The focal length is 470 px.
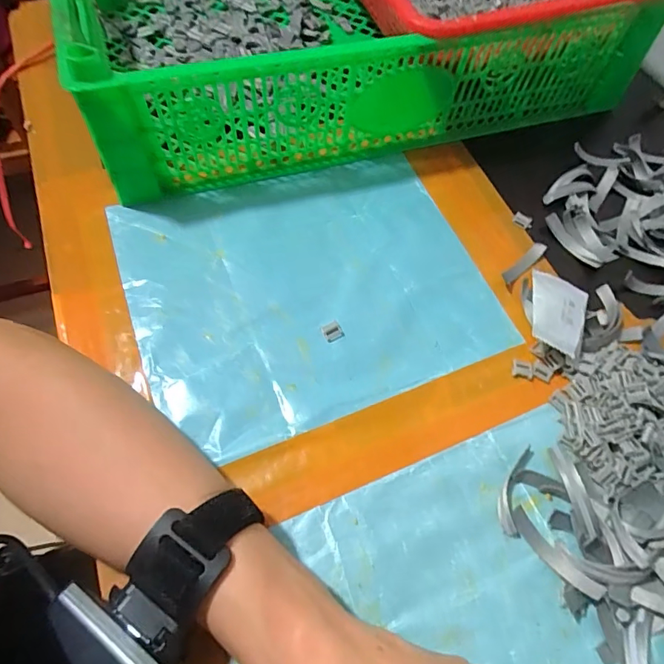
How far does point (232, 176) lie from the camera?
37.6 centimetres

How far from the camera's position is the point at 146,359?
299 mm

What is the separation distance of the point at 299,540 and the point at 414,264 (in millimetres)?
203

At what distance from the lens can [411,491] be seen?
0.270m

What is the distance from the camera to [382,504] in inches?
10.48

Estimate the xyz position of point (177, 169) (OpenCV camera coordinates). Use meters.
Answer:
(-0.118, -0.123, 0.357)

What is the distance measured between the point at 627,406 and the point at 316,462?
0.193 m

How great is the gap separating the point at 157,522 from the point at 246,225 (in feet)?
0.737

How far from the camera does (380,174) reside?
393mm

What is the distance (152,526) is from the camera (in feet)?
0.661

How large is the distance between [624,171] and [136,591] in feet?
1.524

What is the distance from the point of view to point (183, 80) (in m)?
0.289

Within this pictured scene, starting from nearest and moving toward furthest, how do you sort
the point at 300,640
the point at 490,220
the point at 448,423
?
the point at 300,640, the point at 448,423, the point at 490,220

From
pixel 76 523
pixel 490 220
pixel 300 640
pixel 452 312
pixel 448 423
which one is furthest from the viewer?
pixel 490 220

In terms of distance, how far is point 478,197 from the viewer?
391mm

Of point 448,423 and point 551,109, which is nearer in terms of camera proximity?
point 448,423

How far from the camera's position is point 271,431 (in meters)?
0.282

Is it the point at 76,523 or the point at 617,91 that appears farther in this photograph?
the point at 617,91

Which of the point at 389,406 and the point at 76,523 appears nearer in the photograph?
the point at 76,523

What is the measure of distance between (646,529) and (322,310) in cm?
22.6

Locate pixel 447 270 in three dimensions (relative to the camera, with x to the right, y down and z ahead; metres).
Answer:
(0.086, -0.046, 0.351)

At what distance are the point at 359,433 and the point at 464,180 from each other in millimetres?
244

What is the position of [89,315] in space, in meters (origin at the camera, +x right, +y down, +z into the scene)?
(-0.160, -0.011, 0.310)
